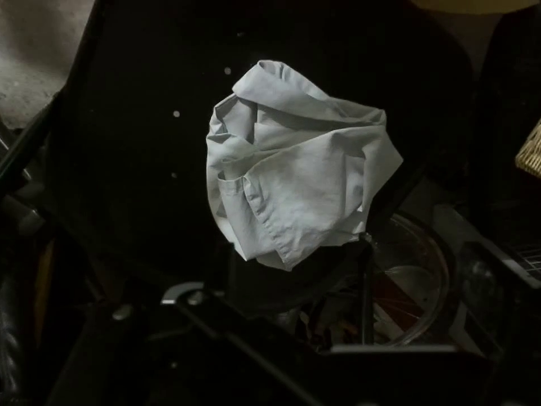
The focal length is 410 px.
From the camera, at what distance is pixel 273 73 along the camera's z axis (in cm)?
40.0

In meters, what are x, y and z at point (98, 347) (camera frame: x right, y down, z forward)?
(-0.039, 0.033, 0.095)

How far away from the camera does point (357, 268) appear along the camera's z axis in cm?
57.0

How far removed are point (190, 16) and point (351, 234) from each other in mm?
295

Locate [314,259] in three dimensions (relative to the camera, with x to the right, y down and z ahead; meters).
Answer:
(0.056, 0.073, 0.534)

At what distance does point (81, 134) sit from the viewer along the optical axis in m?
0.436

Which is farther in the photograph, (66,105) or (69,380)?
(66,105)

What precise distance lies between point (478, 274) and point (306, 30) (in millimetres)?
336

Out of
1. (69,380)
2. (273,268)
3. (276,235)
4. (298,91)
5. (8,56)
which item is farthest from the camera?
(8,56)

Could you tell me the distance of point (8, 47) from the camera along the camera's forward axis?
1133 millimetres

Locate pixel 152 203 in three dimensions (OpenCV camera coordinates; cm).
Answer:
(-13.7, 0.1, 48.1)

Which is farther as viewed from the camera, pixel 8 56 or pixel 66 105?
pixel 8 56

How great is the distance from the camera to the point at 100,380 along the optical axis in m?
0.084

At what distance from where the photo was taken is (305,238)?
0.460m

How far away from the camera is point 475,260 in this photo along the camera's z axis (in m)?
0.144

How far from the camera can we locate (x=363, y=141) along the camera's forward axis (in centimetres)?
43.1

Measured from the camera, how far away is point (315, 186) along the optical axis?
44.2 cm

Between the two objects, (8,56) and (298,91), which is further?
(8,56)

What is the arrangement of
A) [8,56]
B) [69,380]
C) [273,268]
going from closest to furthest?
[69,380], [273,268], [8,56]

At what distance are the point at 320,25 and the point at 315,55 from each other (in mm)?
29

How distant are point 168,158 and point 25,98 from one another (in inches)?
38.12

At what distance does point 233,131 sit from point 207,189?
0.233ft

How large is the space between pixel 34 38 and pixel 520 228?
131.5cm
